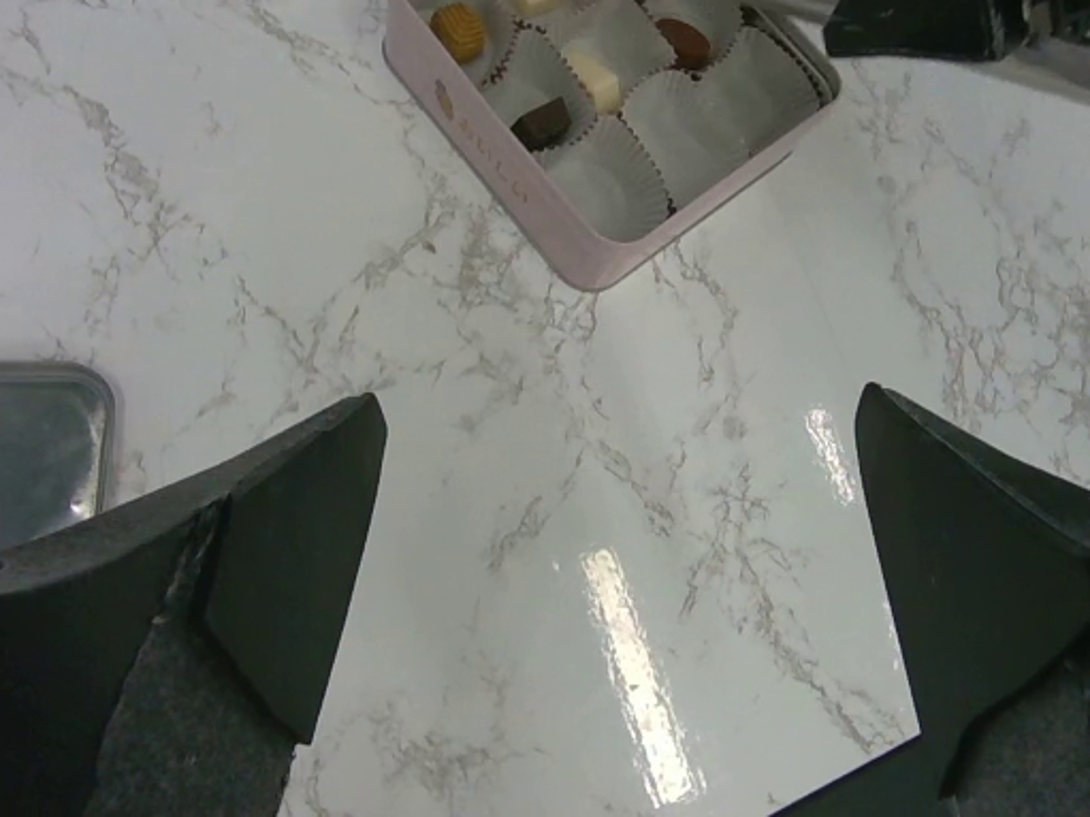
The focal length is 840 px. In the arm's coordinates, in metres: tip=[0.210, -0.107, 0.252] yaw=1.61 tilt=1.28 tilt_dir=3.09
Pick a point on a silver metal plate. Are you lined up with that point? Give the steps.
Silver metal plate: at (22, 434)
Spot straight below the gripper: (459, 552)
Gap right in the image ≈ -0.176 m
Gap up in the image ≈ 0.040 m
Image right, in the arm's axes = (cos(yaw), sin(yaw)) = (cos(1.61), sin(1.61)) = (-0.039, 0.999)
Image up, in the arm's axes = (-sin(yaw), cos(yaw)) = (-0.999, -0.039)
Move = gap right × image right + gap up × image up = -0.176 × (-0.039, 0.999) + 0.040 × (-0.999, -0.039) = (-0.033, -0.177) m
Target = tip + move = (0.210, -0.107) + (-0.033, -0.177) = (0.177, -0.284) m
Length of the move = √((-0.033)² + (-0.177)²) = 0.180 m
Lined up (within 0.02 m)? 0.180 ≥ 0.02, so no
